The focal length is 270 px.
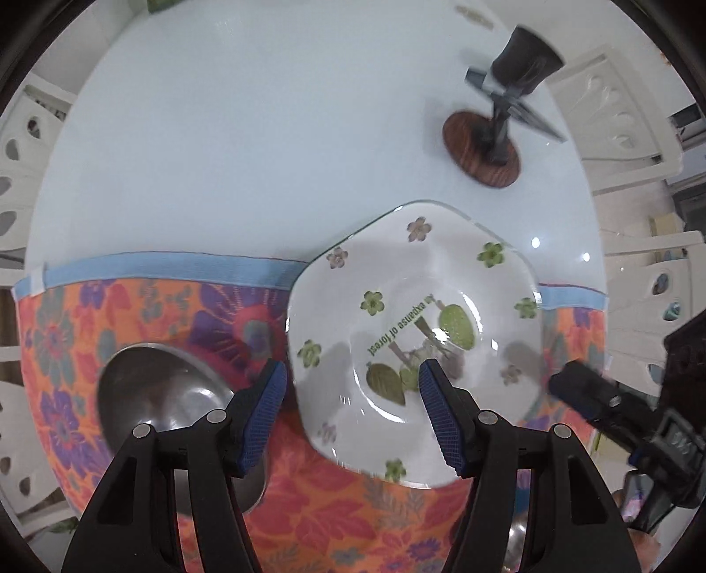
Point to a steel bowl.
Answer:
(163, 396)

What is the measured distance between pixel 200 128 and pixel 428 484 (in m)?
0.347

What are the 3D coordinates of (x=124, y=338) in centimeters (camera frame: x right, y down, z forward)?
(-18.7, 3.7, 16.5)

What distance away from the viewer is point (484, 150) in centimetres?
21.0

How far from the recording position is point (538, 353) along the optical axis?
17.1 centimetres

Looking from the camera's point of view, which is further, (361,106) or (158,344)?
(361,106)

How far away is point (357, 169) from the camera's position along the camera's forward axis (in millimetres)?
203

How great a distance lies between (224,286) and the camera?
18.2cm

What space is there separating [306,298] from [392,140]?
0.525ft

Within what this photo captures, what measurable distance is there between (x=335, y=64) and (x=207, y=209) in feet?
0.670

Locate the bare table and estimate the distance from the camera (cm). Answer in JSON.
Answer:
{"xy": [247, 146], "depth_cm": 19.4}

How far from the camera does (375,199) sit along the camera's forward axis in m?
0.203

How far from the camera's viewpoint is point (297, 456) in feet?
0.574

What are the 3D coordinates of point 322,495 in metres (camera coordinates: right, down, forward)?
(-0.023, 0.164, 0.175)

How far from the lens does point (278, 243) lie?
19.1cm

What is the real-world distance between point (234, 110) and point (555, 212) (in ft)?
1.143

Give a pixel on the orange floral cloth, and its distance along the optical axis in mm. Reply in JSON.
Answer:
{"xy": [331, 519], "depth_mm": 174}

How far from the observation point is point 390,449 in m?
0.165

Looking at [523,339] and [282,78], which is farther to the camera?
[282,78]

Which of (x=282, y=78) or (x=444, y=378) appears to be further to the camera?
(x=282, y=78)
